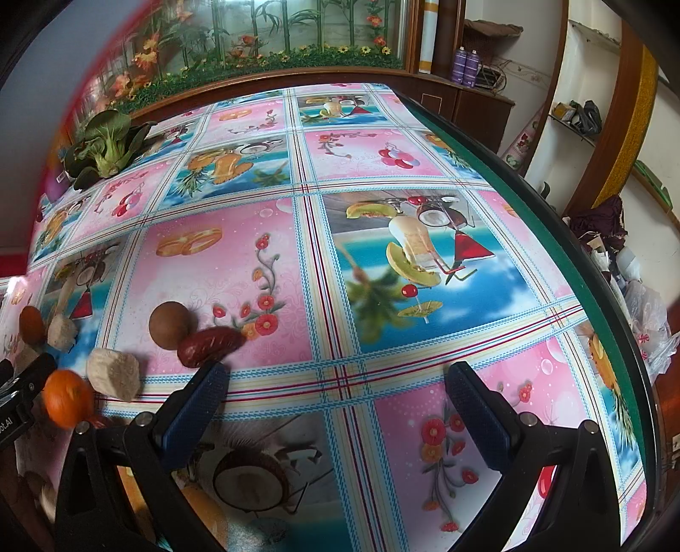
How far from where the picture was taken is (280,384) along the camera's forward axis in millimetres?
109

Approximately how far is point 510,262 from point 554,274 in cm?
4.6

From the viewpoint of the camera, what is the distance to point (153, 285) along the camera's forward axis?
0.457 ft

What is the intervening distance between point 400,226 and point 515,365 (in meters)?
0.115

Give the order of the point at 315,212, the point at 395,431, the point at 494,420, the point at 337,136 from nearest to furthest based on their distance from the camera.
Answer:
the point at 494,420
the point at 395,431
the point at 315,212
the point at 337,136

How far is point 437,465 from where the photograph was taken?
86mm

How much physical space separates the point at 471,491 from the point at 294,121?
40.6 centimetres

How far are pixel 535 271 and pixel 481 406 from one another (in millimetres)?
133

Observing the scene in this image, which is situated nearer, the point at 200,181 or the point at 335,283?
the point at 335,283

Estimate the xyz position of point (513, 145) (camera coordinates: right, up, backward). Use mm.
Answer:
(861, 693, -918)

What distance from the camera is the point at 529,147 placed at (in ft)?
2.686

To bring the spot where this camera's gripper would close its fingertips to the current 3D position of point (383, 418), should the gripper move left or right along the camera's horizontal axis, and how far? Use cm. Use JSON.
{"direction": "right", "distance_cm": 1.8}

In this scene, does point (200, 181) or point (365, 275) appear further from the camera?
point (200, 181)

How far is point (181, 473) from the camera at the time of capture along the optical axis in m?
0.079

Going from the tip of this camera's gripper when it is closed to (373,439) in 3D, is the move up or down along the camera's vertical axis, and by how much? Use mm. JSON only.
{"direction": "down", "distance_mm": 26}

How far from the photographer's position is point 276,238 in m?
0.163

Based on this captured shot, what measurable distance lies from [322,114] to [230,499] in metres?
0.416

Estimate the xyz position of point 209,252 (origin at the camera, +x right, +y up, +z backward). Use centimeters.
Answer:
(-8.3, 2.3, -15.6)

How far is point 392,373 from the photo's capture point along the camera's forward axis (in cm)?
11.2

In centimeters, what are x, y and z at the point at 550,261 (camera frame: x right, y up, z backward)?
(17.1, 2.1, -15.8)

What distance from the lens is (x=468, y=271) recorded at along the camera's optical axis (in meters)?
0.149

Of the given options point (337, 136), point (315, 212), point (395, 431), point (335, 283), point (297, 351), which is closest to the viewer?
point (395, 431)

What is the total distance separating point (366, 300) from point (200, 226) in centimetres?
13.2

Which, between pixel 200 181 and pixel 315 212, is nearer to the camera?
pixel 315 212

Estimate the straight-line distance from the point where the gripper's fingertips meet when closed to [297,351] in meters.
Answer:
0.023

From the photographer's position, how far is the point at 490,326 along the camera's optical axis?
0.413ft

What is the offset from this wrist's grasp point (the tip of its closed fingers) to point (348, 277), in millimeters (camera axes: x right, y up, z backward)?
(5, 42, -16)
